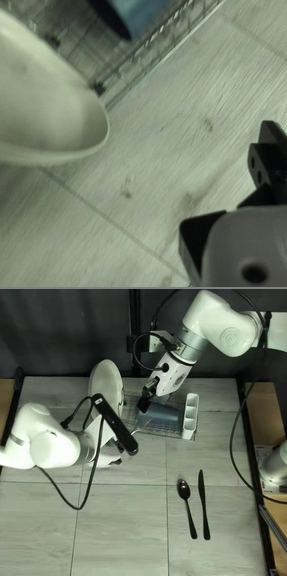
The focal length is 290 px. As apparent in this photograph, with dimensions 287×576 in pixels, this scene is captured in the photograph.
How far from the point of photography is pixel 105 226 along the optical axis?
0.371 m

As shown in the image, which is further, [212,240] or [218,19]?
[218,19]

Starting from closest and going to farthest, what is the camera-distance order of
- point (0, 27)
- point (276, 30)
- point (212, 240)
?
point (212, 240), point (0, 27), point (276, 30)

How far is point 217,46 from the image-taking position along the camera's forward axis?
0.370 m

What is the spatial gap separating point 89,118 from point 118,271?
0.194 metres

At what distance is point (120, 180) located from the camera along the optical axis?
373 mm

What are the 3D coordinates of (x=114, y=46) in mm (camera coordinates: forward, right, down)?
(388, -38, -129)

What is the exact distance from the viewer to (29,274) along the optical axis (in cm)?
37.9

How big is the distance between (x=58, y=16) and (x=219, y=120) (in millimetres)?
259

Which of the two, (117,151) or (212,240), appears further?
(117,151)

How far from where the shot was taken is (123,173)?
1.224 ft

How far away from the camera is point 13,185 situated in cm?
39.1

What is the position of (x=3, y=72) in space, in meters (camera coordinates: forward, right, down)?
(0.306, -0.141, -0.072)

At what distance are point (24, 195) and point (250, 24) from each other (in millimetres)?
371

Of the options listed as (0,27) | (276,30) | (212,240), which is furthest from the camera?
(276,30)

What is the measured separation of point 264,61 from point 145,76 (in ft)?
0.516

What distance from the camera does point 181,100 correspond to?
1.215 feet

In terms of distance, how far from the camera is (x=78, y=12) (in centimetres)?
40.0

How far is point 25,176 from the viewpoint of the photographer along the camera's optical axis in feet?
1.280

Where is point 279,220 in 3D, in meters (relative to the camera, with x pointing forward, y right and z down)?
(0.074, 0.037, 0.021)

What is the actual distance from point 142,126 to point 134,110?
0.025 m

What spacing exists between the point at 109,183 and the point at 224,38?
0.243 m

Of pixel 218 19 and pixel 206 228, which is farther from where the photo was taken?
pixel 218 19
